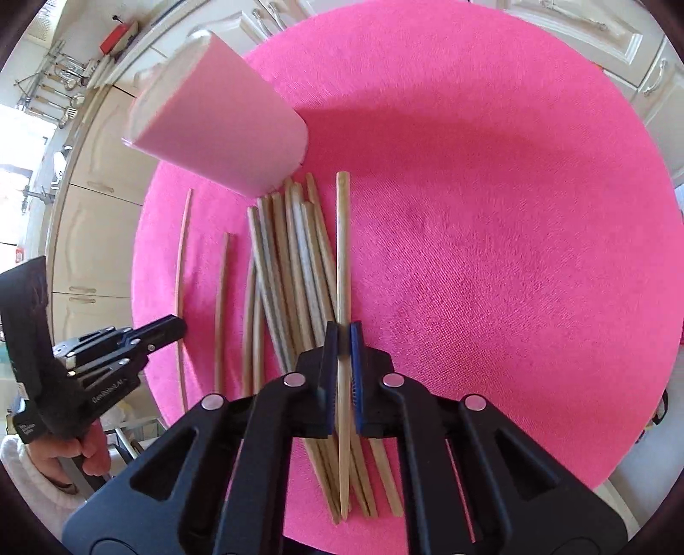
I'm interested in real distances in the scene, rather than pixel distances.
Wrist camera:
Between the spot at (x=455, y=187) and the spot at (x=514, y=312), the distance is 3.1 inches.
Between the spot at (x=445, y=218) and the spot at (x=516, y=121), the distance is 3.5 inches.
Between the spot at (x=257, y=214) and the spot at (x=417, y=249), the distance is 4.5 inches.
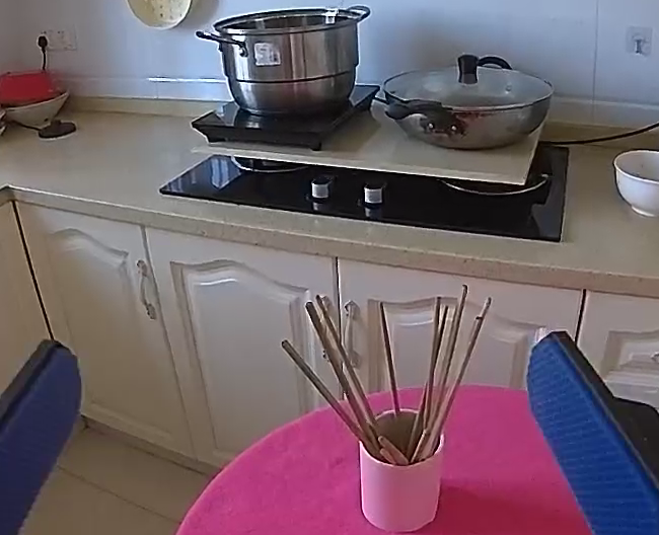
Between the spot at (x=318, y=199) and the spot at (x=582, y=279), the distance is 19.1 inches.
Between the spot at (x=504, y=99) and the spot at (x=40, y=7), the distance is 61.0 inches.
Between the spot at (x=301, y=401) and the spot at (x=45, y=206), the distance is 27.6 inches.
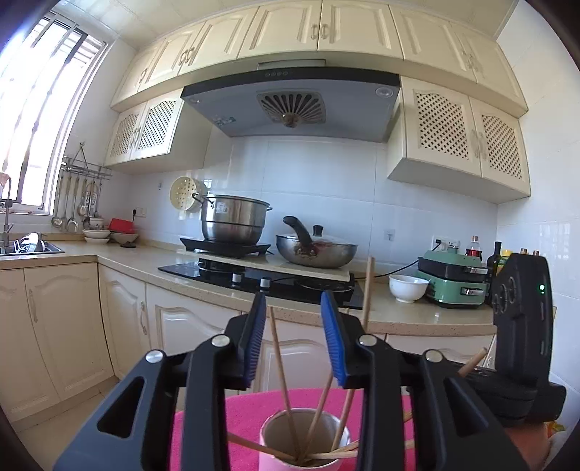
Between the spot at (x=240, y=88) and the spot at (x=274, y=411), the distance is 38.9 inches.
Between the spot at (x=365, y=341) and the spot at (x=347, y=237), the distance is 41.7 inches.
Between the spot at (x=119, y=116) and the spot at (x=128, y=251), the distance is 43.6 inches.
